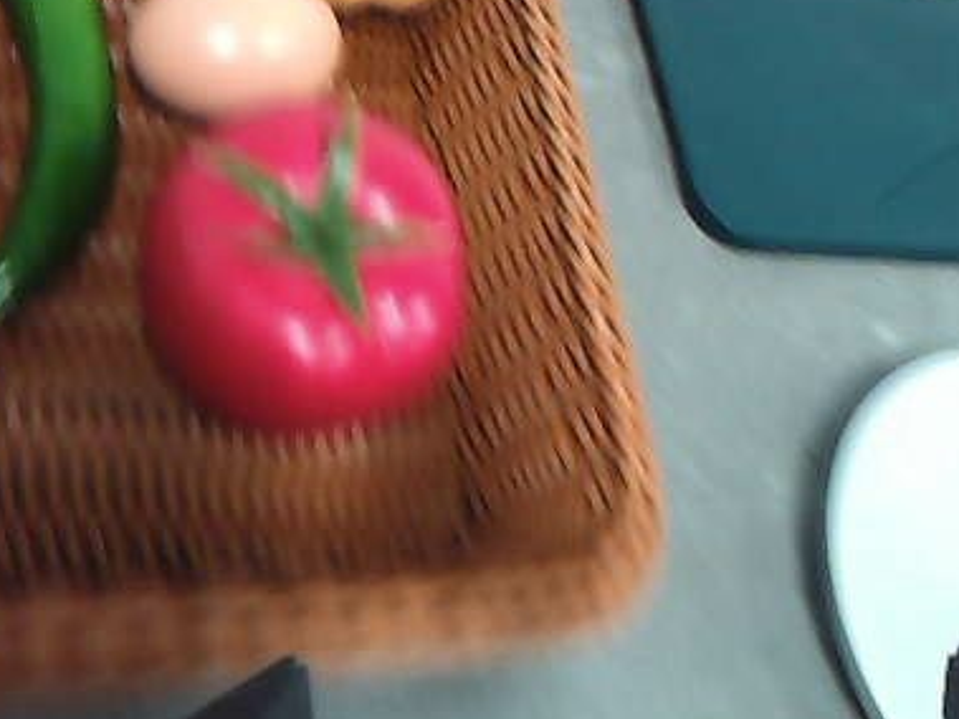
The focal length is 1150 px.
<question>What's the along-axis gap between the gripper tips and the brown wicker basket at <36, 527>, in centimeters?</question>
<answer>15.0 centimeters.</answer>
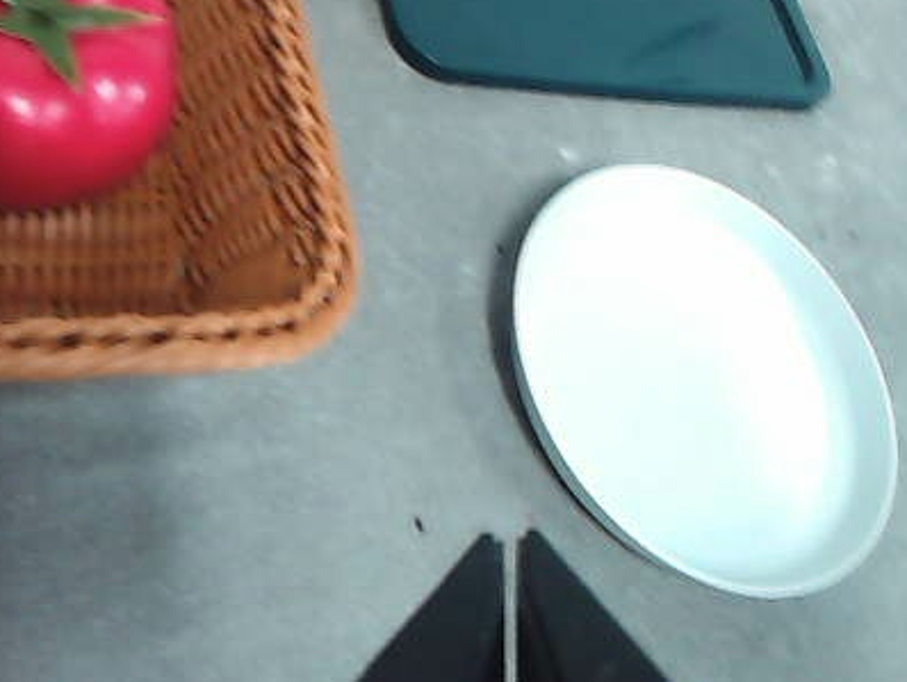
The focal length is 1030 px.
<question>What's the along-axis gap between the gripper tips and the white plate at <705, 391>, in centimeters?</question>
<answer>28.6 centimeters.</answer>
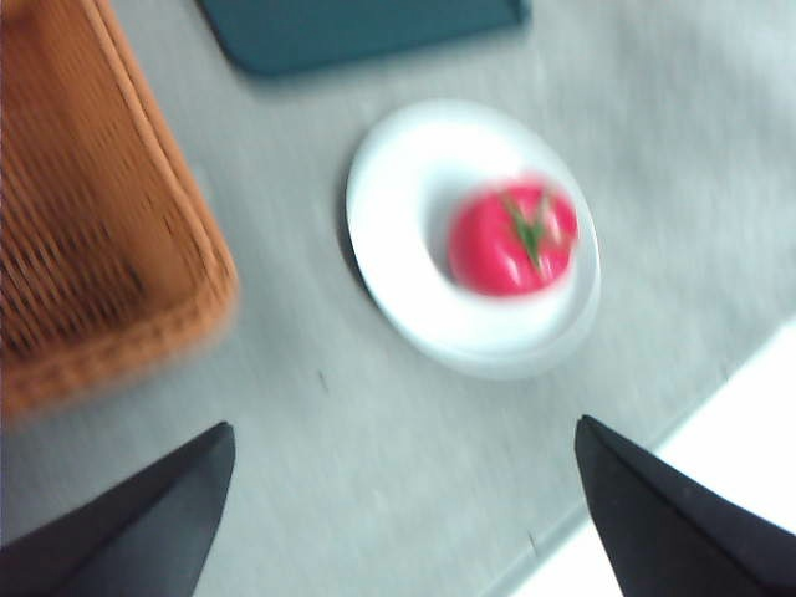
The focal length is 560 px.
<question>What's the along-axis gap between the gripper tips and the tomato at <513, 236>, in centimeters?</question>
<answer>22.2 centimeters.</answer>
